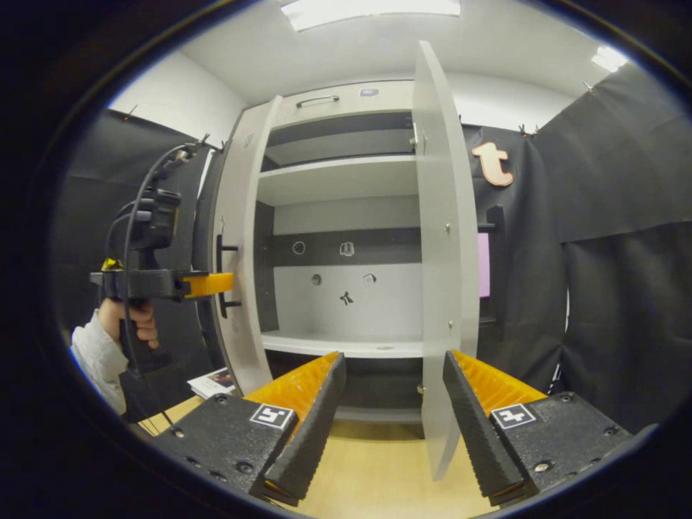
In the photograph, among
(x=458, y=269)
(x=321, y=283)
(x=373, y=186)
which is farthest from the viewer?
(x=321, y=283)

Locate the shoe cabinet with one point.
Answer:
[340,101]

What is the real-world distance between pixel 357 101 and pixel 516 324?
1.14 meters

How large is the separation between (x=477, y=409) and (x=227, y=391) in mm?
793

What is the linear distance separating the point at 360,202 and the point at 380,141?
0.742ft

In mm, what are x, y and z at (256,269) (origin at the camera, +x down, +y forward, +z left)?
(33, 693, 286)

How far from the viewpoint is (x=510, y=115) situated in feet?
2.75

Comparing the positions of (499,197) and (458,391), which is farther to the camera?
(499,197)

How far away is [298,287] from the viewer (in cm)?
78.7

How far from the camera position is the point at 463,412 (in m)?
0.08

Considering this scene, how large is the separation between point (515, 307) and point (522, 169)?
2.567ft

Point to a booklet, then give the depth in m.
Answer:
(214, 382), 0.606 m

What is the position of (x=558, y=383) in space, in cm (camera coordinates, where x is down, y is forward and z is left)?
(79.2, 67.4, -111.4)

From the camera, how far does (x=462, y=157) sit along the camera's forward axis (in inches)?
5.87

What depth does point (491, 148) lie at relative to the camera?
33.86 inches

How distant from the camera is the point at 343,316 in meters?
0.74

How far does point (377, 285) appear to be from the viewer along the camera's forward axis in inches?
28.11

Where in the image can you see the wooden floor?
[376, 476]

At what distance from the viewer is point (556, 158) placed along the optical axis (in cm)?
65.5

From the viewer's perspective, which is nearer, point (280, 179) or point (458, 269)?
point (458, 269)
